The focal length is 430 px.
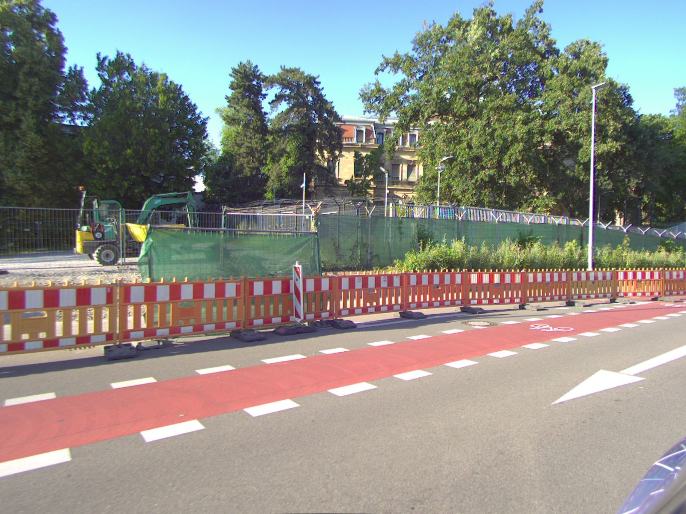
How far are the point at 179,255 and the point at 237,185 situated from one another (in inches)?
1624

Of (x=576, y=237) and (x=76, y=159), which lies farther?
(x=76, y=159)

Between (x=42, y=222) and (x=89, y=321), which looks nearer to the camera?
(x=89, y=321)

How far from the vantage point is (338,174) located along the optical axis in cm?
6497

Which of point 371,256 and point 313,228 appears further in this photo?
point 371,256

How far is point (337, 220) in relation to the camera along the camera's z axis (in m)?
15.6

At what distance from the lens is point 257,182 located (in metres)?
57.7

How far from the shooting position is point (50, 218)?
2743 centimetres

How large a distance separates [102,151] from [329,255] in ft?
59.8

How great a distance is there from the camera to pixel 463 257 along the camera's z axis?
642 inches

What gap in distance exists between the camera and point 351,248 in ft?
52.7

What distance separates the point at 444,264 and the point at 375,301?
4426 millimetres

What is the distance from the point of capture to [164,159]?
2882 centimetres

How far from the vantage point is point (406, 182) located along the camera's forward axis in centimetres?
6724

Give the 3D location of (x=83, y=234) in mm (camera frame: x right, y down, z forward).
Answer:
(-9538, -787, 15301)

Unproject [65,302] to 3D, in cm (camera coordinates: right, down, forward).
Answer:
(-406, 64, 608)

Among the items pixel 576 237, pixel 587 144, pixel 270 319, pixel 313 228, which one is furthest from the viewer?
pixel 587 144

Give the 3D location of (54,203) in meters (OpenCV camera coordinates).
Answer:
(-18.80, -3.34, 27.00)

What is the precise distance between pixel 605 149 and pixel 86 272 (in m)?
33.2

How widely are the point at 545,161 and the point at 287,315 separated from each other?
3213 centimetres

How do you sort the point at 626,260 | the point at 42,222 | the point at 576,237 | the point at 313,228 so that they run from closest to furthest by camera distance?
the point at 313,228 < the point at 626,260 < the point at 576,237 < the point at 42,222

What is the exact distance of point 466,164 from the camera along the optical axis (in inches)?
1264

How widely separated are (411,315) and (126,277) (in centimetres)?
820
